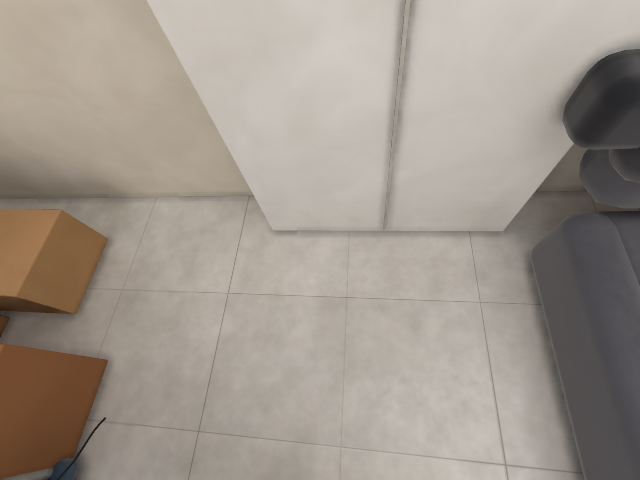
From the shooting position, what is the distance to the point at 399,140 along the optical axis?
1.052 metres

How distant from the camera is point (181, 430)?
4.347ft

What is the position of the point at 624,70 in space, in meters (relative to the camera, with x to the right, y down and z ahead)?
(0.695, -0.387, 0.712)

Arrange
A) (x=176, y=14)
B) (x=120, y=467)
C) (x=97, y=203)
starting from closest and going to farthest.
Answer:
(x=176, y=14) < (x=120, y=467) < (x=97, y=203)

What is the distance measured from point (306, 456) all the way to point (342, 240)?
956 mm

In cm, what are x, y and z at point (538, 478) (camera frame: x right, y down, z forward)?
(77.3, 84.4, 110.4)

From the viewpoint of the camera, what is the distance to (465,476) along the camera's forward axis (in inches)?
44.60

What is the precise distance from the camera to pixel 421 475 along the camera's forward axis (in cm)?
115.1

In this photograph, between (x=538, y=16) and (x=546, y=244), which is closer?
(x=538, y=16)

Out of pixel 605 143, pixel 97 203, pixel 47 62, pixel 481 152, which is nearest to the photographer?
pixel 605 143

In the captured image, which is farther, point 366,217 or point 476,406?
point 366,217

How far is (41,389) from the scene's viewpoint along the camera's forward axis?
3.913 feet

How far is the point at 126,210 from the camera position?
1924mm

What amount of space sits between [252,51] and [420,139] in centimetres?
58.1

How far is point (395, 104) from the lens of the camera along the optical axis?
2.989 ft

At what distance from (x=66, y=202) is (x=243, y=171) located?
5.029ft

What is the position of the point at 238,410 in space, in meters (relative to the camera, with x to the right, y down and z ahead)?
(-0.348, 0.727, 1.331)

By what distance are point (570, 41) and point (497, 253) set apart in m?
0.962

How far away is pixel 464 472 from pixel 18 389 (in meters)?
1.634

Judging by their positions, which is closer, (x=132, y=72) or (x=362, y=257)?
(x=132, y=72)

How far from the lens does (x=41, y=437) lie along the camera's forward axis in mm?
1194

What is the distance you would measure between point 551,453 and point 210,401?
133.9cm

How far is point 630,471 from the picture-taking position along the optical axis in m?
0.861
